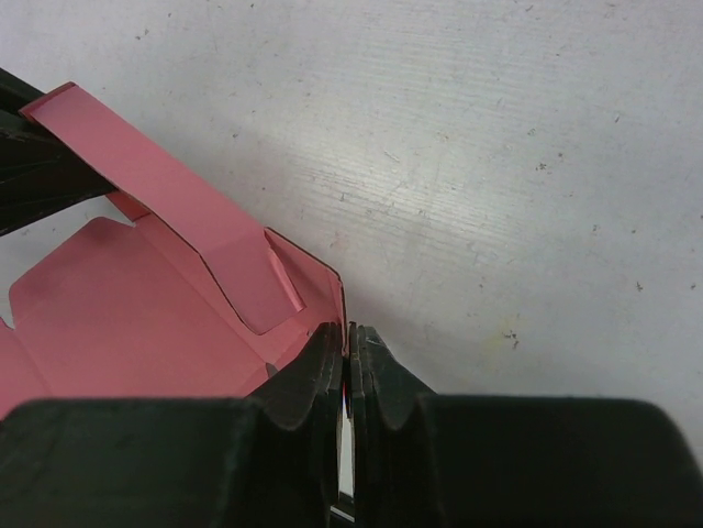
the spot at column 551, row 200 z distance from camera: 20.8 cm.
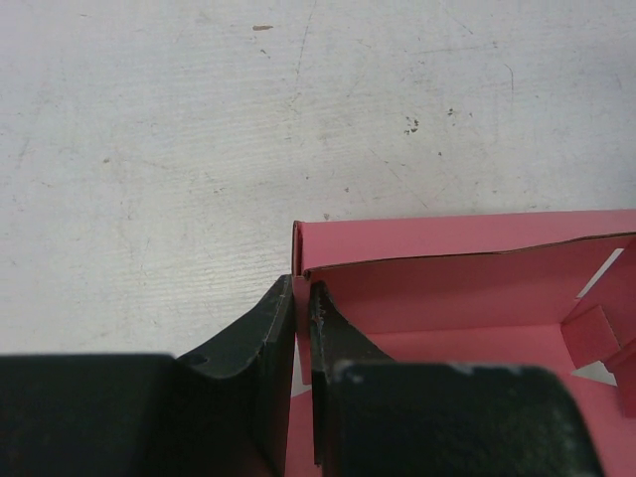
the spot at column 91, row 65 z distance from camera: 23.1 cm.
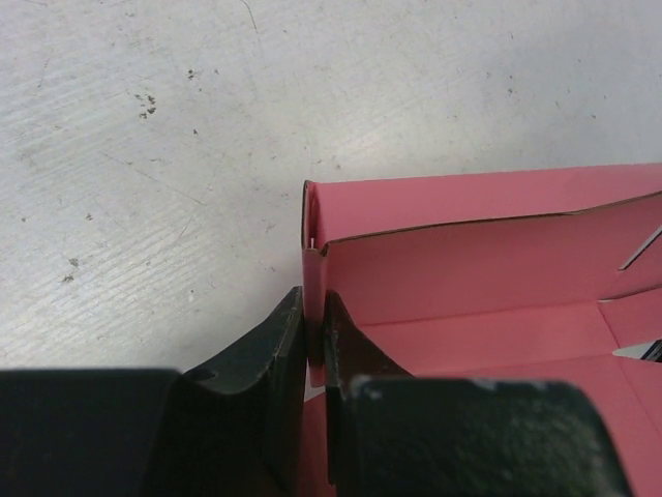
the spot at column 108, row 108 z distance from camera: 17.6 cm.
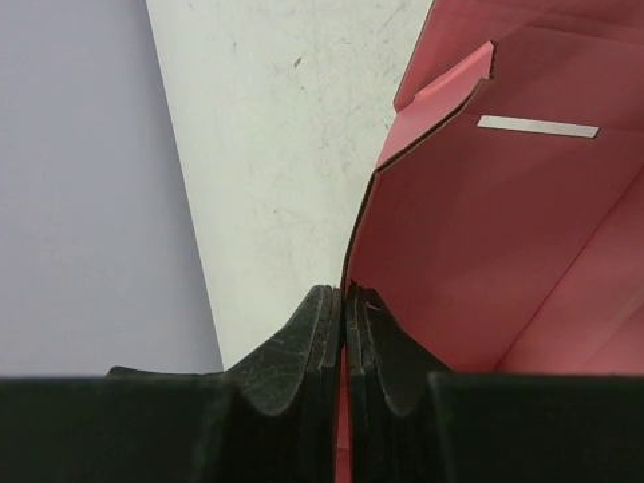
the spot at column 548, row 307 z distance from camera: 18.4 cm.
